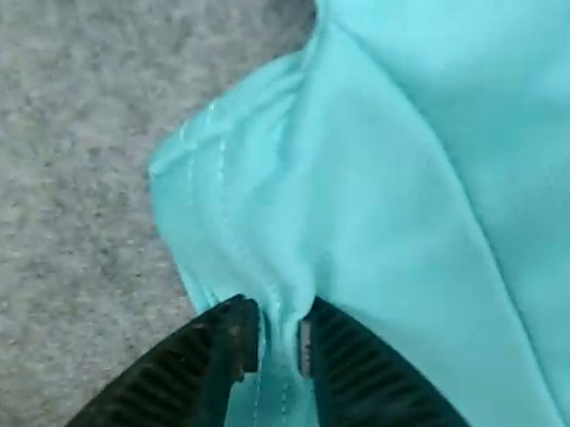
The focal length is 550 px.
Measured from the camera, the farther of the spot at pixel x=482, y=36 and the spot at pixel x=27, y=329 is the spot at pixel x=27, y=329.
In camera coordinates, the spot at pixel x=548, y=173 has a depth of 11 cm.
Along the camera's viewing axis, the spot at pixel x=464, y=267 is 12 cm out.
The vector from the spot at pixel x=314, y=169 to the spot at pixel x=102, y=169 has a length of 4 cm.
